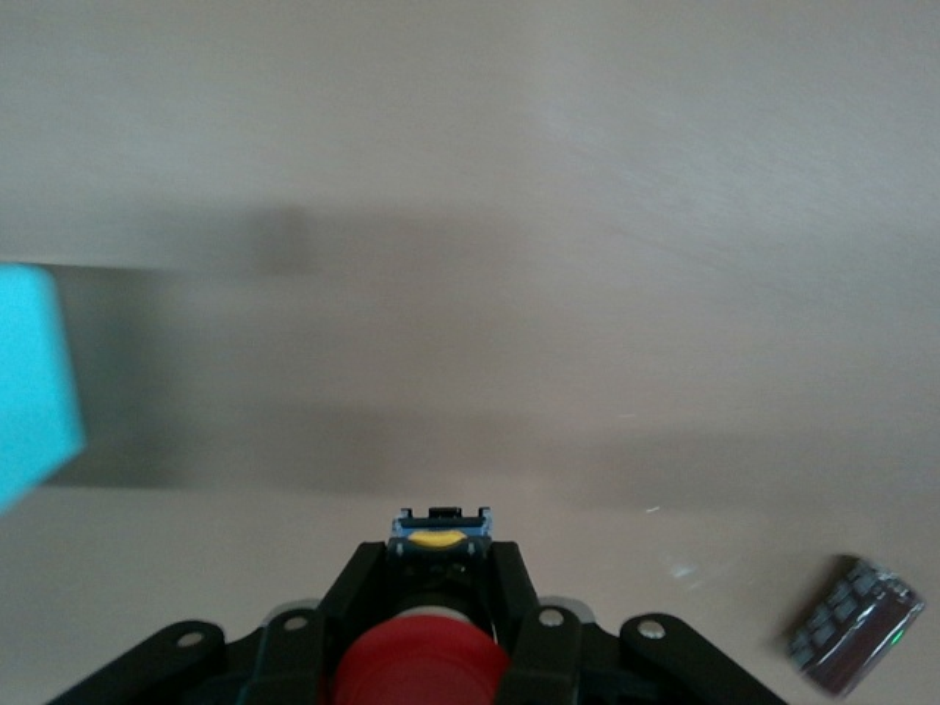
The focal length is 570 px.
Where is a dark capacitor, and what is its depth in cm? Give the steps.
Position in the image: (852, 639)
Endpoints: (811, 679), (897, 576)
Span in pixels = √((897 - 811)² + (679 - 576)²) = 134 px
Real span ≈ 6.4 cm
Depth = focal length × real span / span in pixels = 570 × 6.4 / 134 = 27.2 cm
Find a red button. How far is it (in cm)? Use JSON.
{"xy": [413, 669], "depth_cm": 10.7}
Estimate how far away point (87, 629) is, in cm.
31.5
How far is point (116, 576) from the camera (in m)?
0.304
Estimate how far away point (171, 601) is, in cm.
30.7
